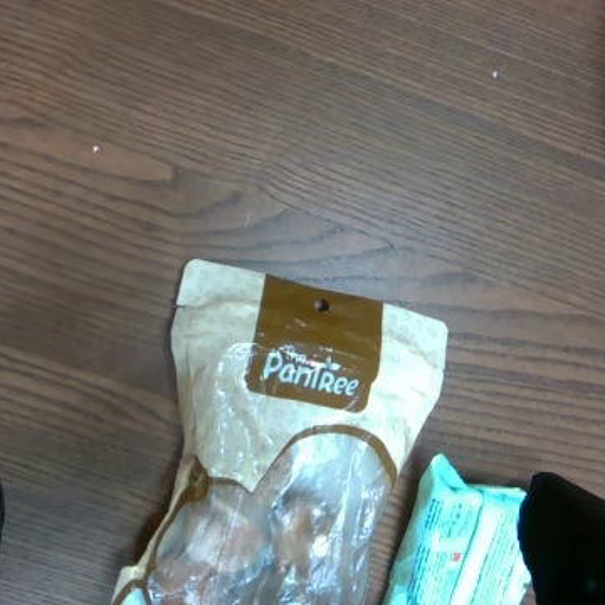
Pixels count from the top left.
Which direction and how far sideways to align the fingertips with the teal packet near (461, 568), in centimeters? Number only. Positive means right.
11.0
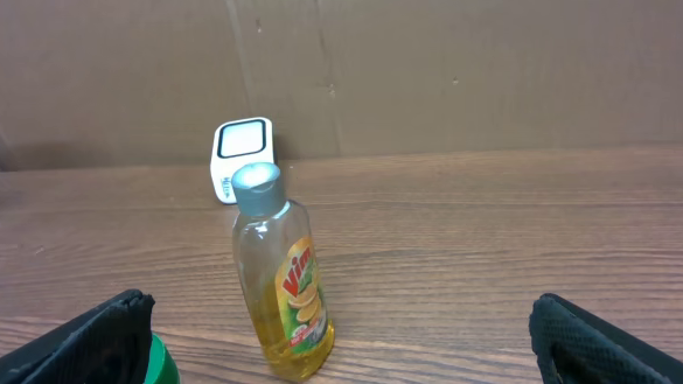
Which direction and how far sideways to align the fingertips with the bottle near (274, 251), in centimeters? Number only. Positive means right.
-4.9
